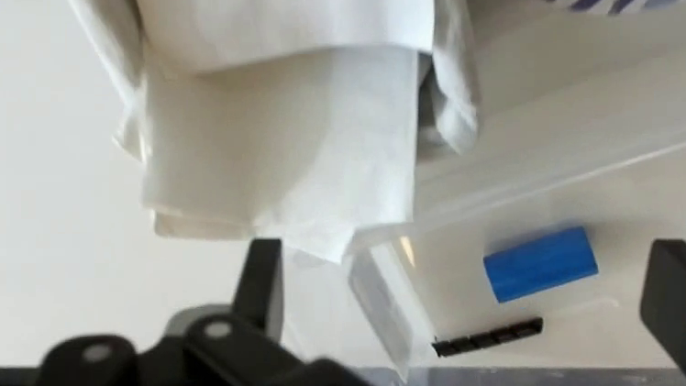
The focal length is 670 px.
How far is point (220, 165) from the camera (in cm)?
29.4
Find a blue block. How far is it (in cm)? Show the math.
Pixel: (543, 264)
Edges: (489, 280), (591, 249)
Span in the image = sqrt((591 - 489)**2 + (280 - 249)**2) = 107 px
True span ~ 6.3 cm
Distance = focal length * true span / span in the image = 670 * 6.3 / 107 = 39.4 cm
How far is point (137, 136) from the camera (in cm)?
28.3
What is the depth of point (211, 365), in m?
0.106
